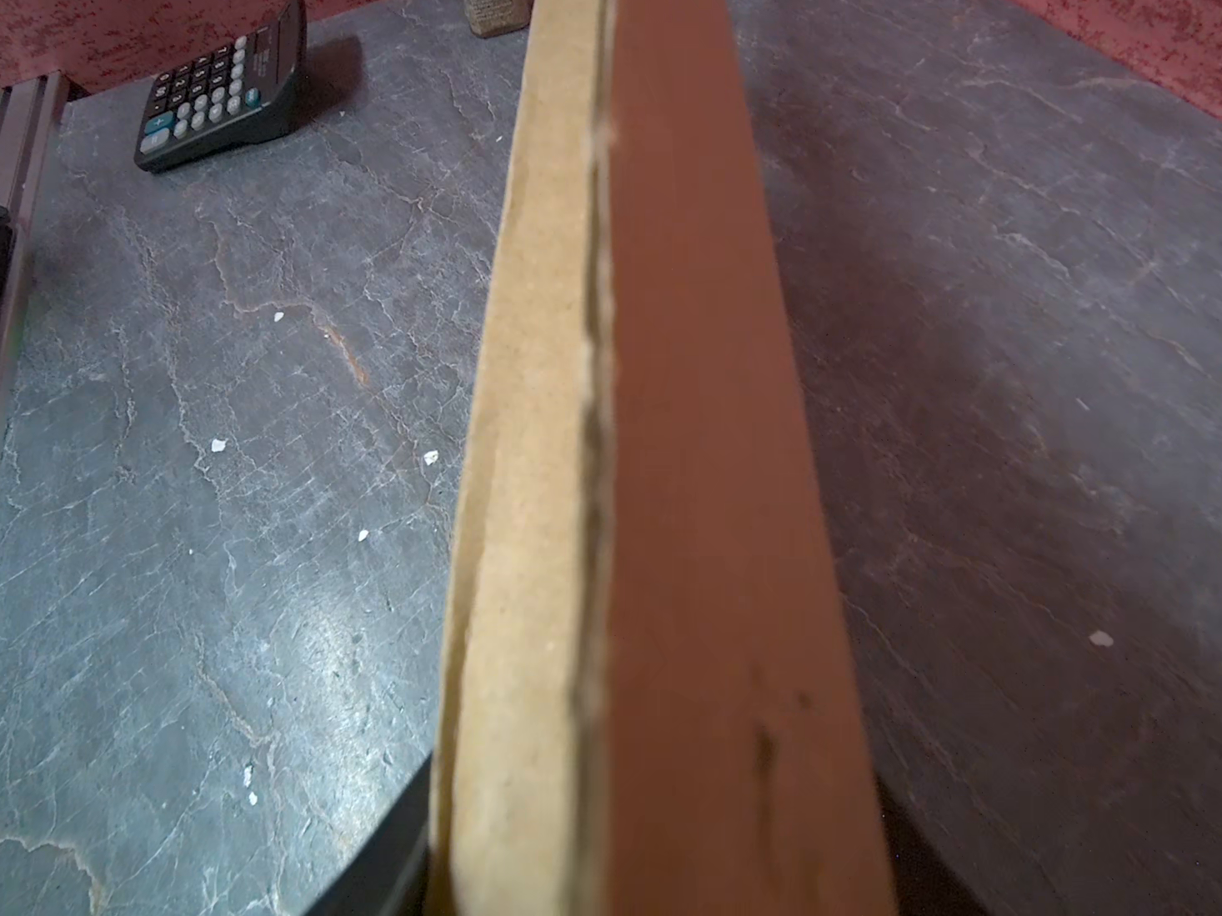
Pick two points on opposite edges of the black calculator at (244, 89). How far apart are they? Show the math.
True size ≈ 14.4 cm
Opposite edges: (135, 156), (305, 53)
Apparent size = √((305 - 135)² + (156 - 53)²) = 199 px
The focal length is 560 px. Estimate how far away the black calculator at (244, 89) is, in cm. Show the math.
Distance from the camera = focal length × true size / apparent size = 560 × 14.4 / 199 = 40.5 cm
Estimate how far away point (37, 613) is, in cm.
25.4
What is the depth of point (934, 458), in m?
0.250
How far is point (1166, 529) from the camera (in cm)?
22.6
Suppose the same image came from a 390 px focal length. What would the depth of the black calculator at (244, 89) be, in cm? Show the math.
Distance from the camera = focal length × true size / apparent size = 390 × 14.4 / 199 = 28.2 cm
